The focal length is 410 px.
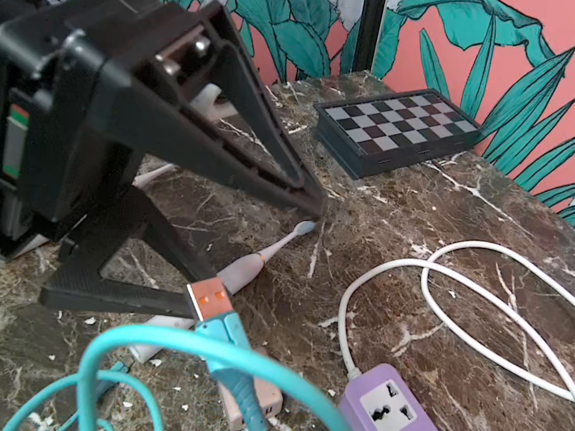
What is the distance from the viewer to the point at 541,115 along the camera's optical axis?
1.851 ft

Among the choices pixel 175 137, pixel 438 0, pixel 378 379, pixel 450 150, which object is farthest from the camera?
pixel 438 0

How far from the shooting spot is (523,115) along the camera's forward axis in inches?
23.18

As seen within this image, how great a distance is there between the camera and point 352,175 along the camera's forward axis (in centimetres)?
55.4

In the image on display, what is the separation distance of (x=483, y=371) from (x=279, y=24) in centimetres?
60.4

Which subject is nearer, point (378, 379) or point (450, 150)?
point (378, 379)

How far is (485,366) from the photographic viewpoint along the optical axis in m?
0.363

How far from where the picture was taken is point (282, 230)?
47.1 cm

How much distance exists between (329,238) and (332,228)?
0.059ft

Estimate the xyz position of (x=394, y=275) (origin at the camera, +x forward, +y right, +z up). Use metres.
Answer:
(0.436, 0.120, -0.062)

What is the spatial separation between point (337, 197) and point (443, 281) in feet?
0.543

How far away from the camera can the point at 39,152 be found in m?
0.135

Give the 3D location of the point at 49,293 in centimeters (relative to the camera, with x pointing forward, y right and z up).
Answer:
(18.3, -9.5, -3.0)

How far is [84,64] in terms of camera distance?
4.41 inches

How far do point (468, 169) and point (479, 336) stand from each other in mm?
293

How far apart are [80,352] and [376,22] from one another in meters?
0.709

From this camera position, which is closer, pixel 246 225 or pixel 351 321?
pixel 351 321

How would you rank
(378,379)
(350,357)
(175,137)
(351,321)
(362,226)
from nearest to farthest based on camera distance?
(175,137) < (378,379) < (350,357) < (351,321) < (362,226)

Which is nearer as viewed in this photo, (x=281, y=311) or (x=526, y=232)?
(x=281, y=311)

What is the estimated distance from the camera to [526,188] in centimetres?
61.4

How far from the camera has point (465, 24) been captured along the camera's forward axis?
0.635 m

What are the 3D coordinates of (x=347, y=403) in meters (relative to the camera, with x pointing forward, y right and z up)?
(0.303, 0.047, -0.134)

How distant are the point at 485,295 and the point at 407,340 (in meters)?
0.105
